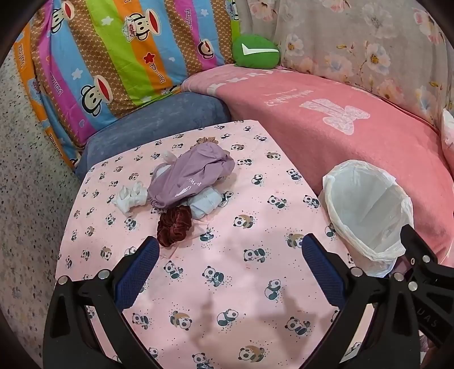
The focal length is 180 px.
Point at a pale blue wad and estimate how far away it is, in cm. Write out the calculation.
Location: (204, 204)
Edges: (191, 211), (218, 192)
Size in pixels = √((218 − 191)² + (211 − 192)²) = 33 px
Physical size ≈ 5.9 cm
Distance from the camera = focal length × physical size / size in pixels = 180 × 5.9 / 33 = 32.2 cm
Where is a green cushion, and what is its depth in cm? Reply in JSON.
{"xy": [255, 51], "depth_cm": 95.1}
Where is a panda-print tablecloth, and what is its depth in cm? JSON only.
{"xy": [227, 283], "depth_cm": 23.5}
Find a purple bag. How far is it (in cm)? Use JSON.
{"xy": [190, 173], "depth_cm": 32.5}
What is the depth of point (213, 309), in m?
0.21
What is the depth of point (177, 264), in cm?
26.3
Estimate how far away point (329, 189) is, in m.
0.31
